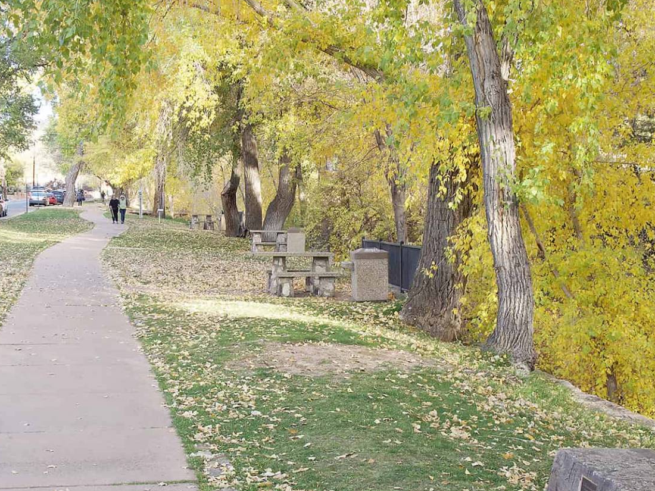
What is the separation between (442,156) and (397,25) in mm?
2152

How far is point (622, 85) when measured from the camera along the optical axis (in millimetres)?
12653

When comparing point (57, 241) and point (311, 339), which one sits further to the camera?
point (57, 241)

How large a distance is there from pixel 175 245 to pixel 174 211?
3511cm

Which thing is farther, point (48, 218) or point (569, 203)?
point (48, 218)

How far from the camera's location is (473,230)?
1259 centimetres

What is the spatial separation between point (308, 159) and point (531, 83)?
45.2 feet

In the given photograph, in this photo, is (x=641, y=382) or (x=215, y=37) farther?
(x=215, y=37)

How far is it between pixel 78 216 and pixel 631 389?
51.3 metres

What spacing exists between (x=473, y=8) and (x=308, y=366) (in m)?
4.26

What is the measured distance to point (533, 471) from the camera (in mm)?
6702

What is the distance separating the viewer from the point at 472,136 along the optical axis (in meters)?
11.7

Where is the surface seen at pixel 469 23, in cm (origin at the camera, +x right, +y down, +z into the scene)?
(155, -241, 1006)

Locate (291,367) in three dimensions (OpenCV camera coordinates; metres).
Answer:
(-0.40, 1.36, 10.15)

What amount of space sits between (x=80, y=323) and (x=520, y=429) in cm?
758

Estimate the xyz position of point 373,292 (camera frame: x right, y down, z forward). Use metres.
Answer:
(0.89, 0.91, 17.69)

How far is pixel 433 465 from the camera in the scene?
6640 millimetres

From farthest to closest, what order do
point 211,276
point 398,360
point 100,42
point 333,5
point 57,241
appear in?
point 57,241
point 211,276
point 333,5
point 398,360
point 100,42

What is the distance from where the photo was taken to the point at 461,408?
870 cm

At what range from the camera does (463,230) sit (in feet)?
43.0

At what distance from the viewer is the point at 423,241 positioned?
14.5m

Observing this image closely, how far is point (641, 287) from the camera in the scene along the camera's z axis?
12.2 meters

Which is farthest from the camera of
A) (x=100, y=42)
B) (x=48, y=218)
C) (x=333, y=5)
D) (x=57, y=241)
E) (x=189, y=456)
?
(x=48, y=218)
